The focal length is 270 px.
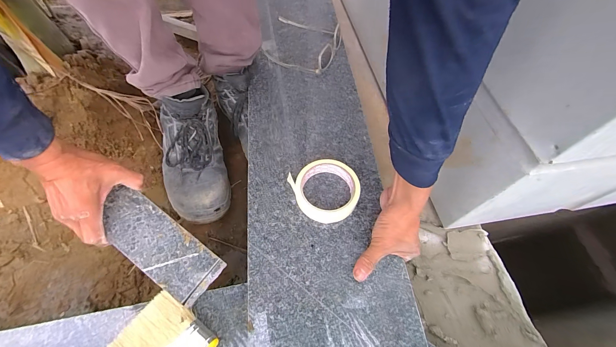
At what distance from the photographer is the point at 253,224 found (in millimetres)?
394

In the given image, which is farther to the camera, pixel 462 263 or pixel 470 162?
pixel 462 263

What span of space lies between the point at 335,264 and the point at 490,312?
232 mm

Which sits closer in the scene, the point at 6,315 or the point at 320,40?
the point at 6,315

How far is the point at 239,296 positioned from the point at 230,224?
0.18 m

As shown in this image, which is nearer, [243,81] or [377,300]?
[377,300]

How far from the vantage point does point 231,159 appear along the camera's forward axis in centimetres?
59.7

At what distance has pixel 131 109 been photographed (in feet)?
1.91

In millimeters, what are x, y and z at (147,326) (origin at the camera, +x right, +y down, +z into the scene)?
(-191, 182, 320)

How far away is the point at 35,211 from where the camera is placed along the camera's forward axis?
499 mm

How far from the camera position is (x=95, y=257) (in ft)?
1.56

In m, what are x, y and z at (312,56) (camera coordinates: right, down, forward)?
(0.010, -0.254, 0.584)

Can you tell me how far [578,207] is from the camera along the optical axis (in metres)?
0.46

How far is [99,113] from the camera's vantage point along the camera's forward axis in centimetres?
54.8

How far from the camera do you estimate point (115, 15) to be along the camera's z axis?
13.30 inches

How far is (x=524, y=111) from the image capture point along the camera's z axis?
0.895 ft

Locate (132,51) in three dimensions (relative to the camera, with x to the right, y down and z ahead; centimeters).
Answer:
(-25.4, -17.7, 39.0)

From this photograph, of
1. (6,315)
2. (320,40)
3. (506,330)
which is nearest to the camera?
(506,330)

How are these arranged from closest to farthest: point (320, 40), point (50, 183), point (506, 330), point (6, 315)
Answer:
point (50, 183)
point (506, 330)
point (6, 315)
point (320, 40)

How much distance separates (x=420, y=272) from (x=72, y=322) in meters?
0.48

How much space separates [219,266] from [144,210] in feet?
0.44

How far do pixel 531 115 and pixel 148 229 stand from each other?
0.47 meters

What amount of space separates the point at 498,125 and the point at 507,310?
27.4cm
